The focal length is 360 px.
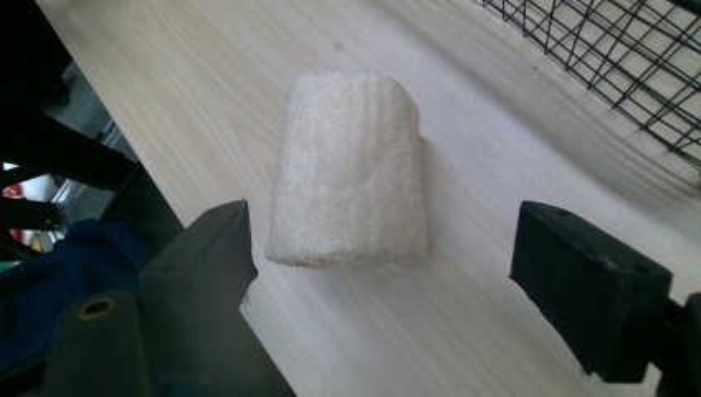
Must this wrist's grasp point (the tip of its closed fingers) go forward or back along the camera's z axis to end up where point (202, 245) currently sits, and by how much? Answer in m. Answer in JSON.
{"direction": "back", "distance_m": 0.037}

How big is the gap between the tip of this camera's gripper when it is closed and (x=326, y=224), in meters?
0.022

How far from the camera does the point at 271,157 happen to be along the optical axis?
0.217 metres

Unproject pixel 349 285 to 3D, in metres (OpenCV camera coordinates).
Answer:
(0.000, 0.045, 0.187)

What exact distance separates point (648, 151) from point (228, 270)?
0.169m

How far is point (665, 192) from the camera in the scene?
0.144 m

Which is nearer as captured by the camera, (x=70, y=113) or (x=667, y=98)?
(x=667, y=98)

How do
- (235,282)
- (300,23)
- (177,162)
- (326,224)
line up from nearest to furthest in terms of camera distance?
(235,282) < (326,224) < (300,23) < (177,162)

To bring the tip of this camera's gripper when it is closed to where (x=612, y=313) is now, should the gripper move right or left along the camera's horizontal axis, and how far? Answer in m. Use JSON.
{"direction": "right", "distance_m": 0.039}

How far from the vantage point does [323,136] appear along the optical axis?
0.138 metres

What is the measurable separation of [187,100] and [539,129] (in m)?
0.222

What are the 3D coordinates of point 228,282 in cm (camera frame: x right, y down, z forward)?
(-2.8, 1.9, 8.2)

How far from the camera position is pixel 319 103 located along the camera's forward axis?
142 millimetres

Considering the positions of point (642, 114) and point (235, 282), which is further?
point (642, 114)

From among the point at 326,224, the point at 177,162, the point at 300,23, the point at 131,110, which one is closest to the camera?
the point at 326,224

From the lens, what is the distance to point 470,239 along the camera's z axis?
16.8 centimetres

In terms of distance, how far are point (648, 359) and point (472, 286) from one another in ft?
0.327

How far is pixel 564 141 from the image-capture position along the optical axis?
0.160 m

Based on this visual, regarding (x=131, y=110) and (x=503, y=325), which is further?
(x=131, y=110)

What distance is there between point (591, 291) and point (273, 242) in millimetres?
103

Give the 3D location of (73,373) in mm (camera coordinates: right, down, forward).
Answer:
(-38, 24, 49)

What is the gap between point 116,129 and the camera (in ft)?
3.913

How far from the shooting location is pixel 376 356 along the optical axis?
17.6 centimetres

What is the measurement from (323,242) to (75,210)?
1.520 meters

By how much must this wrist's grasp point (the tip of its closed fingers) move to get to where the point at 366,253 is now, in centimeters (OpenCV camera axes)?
(-0.3, 1.3, 1.2)

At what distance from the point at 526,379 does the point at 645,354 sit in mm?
101

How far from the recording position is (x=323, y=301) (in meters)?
0.191
